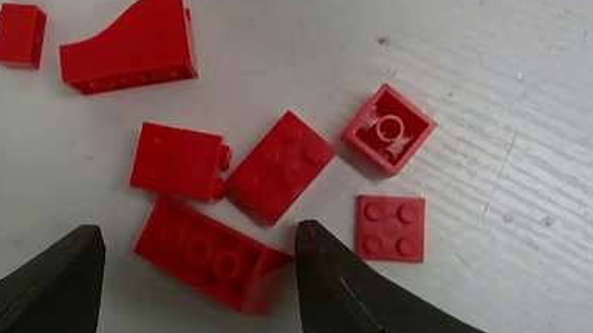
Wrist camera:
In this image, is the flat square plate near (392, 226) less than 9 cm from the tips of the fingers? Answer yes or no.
yes
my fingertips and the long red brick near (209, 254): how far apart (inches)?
0.3 in away.
